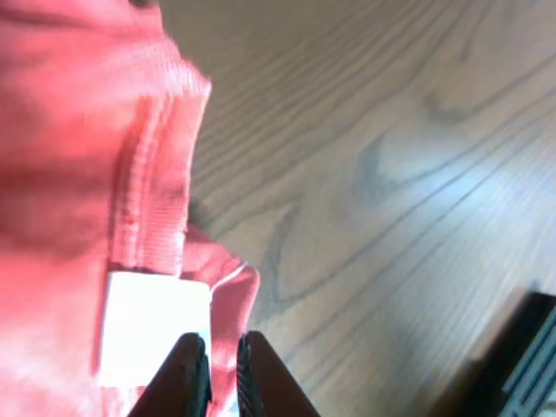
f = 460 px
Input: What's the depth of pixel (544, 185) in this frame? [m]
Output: Roughly 0.411 m
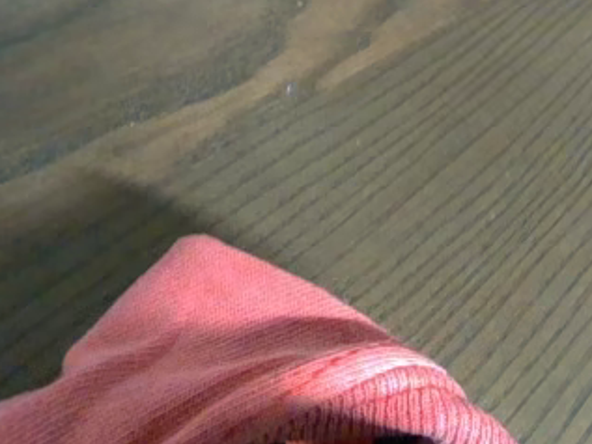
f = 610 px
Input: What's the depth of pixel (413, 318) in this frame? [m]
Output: Roughly 0.149 m
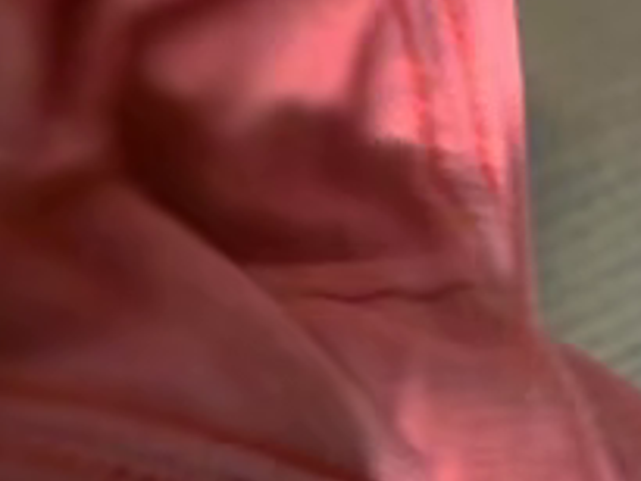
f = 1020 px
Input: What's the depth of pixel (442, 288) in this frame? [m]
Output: Roughly 0.161 m
